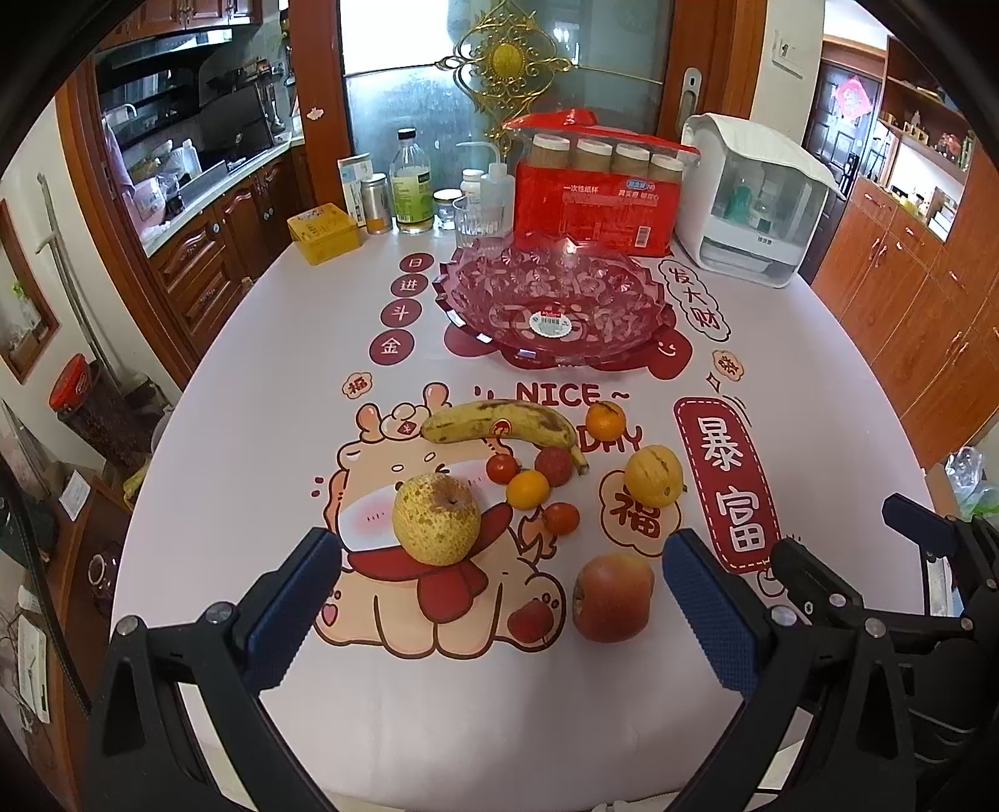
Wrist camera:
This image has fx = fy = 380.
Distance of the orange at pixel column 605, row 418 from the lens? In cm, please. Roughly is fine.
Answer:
34 centimetres
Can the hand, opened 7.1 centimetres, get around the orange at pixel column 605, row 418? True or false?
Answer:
true
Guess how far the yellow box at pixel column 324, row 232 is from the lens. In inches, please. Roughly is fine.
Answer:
21 inches
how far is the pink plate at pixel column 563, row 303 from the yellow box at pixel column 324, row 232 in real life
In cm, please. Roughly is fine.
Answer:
42 centimetres
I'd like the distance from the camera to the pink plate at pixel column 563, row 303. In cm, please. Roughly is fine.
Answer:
49 centimetres
